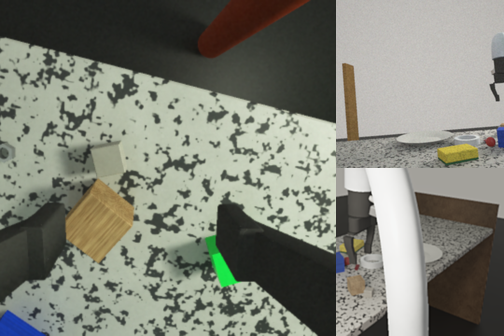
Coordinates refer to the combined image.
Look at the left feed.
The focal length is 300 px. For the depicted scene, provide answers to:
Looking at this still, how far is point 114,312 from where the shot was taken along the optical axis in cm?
32.2

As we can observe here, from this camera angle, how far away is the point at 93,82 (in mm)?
267

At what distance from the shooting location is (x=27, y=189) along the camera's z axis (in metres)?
0.284

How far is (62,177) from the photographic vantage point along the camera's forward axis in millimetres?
284

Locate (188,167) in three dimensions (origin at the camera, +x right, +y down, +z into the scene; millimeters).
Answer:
(19, -1, 292)

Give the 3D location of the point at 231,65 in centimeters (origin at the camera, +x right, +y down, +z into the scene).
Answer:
(20.9, -34.1, 100.8)

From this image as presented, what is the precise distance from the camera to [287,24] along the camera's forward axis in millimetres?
994

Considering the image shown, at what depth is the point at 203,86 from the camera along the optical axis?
1.015 meters

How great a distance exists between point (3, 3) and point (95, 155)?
3.112ft

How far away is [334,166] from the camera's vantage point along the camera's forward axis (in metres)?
0.304

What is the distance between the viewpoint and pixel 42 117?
0.270 m

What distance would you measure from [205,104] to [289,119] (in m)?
0.080

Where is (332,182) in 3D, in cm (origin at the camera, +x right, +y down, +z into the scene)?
(16.0, 1.4, 30.8)

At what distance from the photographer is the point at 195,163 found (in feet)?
0.959
